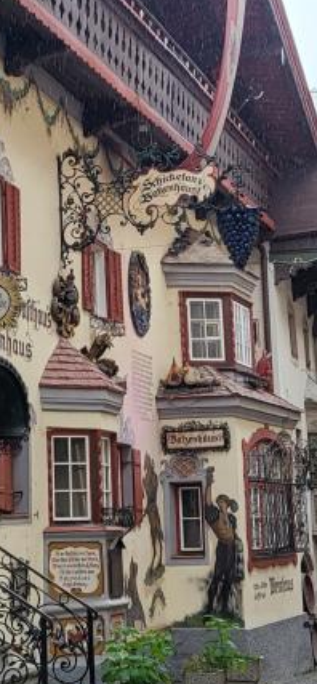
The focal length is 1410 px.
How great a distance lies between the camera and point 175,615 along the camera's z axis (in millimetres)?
21280

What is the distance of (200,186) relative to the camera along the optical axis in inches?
672

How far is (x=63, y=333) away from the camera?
17.9 m

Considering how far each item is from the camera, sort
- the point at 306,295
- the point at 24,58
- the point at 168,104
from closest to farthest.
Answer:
1. the point at 24,58
2. the point at 168,104
3. the point at 306,295

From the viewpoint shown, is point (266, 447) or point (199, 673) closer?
point (199, 673)

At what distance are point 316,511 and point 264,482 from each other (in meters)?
7.54

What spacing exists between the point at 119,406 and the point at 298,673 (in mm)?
7831

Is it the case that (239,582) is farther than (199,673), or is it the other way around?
(239,582)

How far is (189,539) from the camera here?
2173 centimetres

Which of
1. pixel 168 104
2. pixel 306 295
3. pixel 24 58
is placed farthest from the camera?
pixel 306 295

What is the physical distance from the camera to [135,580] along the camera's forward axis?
20.2 m

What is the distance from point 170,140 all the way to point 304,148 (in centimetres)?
833

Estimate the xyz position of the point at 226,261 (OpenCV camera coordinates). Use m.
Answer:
(1.11, -1.31, 23.11)

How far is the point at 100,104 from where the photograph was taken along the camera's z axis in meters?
19.0

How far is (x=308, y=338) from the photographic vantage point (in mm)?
33496

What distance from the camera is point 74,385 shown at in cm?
1732

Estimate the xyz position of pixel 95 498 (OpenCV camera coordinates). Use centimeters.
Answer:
(-78, 192, 1745)

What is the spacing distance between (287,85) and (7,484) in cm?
1241

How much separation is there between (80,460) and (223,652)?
3.17 m

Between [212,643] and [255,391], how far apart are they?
5760mm

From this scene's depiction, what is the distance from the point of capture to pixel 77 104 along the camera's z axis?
19.0 m

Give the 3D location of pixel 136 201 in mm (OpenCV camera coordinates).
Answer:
(-269, -1753, 17529)

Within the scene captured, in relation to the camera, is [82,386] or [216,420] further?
[216,420]
